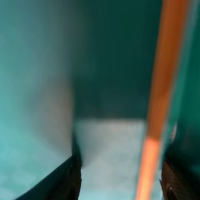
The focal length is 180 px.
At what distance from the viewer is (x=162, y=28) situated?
6.2 cm

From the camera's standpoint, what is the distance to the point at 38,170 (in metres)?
0.109

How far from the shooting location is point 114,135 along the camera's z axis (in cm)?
8.9

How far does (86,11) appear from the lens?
6.3 centimetres

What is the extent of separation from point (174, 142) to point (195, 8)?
0.196ft

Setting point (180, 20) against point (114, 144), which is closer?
point (180, 20)

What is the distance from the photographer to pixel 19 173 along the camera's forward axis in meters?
0.112

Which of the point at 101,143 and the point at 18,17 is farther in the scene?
the point at 101,143

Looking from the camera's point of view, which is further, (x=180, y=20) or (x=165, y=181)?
(x=165, y=181)

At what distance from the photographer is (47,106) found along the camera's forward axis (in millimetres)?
85

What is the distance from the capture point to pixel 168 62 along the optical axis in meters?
0.067

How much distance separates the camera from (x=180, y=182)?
0.212ft

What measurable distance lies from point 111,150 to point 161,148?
0.026 metres

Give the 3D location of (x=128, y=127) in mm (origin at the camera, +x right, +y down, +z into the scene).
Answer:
(14, 13, 85)

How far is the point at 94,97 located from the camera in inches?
3.13

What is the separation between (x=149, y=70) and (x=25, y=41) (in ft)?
0.160

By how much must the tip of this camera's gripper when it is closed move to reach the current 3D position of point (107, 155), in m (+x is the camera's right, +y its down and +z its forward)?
(-0.007, -0.005, 0.002)

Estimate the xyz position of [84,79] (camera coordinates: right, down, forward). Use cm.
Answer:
(-0.6, -0.9, 7.6)

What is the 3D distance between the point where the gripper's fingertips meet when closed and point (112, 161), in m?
0.005

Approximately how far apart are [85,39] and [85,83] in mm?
18

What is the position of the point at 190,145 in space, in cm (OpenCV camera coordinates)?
(4.5, 2.3, 8.5)

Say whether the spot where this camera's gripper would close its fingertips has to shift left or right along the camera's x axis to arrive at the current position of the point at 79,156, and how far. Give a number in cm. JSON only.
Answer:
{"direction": "left", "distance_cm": 2.1}

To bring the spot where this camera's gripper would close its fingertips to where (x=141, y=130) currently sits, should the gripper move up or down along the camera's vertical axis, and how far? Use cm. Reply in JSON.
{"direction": "up", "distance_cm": 2.0}

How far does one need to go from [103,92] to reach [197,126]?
4.6 centimetres

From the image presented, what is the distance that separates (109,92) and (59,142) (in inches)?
1.57
